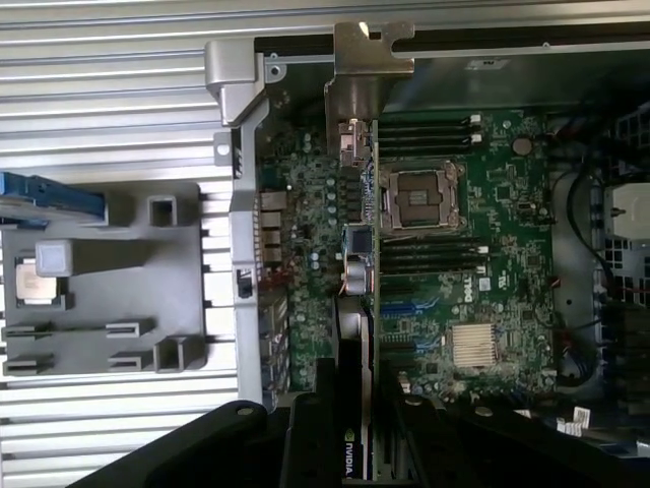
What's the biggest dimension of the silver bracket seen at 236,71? 5.7 cm
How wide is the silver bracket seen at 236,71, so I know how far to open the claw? 4.0 cm
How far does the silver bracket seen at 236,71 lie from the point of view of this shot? 27.2 cm
